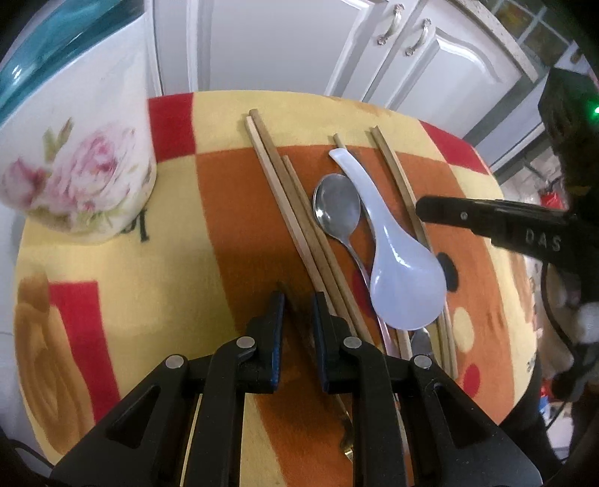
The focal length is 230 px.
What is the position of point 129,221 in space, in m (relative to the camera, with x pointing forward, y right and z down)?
(0.119, -0.106, -0.015)

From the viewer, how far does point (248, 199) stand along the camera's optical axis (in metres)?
0.144

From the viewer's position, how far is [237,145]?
0.158 m

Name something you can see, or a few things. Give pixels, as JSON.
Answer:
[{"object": "floral container", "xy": [75, 150]}]

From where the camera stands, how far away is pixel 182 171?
14.1cm

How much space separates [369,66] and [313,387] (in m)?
0.532

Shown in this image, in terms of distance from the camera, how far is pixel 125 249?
0.114m

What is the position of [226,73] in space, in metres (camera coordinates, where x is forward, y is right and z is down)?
(0.337, -0.133, -0.326)

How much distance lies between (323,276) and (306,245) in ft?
0.070

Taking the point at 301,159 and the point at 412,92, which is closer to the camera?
the point at 301,159

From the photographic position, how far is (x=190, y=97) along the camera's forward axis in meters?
0.168

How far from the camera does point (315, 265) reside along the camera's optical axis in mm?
136

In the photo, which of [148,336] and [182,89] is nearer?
[148,336]

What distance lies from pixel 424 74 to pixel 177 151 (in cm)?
54.9

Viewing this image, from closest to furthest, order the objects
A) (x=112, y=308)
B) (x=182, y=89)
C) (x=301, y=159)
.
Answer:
1. (x=112, y=308)
2. (x=301, y=159)
3. (x=182, y=89)

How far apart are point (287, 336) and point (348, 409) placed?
0.201 feet

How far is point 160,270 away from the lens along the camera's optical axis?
11.7 centimetres

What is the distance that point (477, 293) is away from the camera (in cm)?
16.4
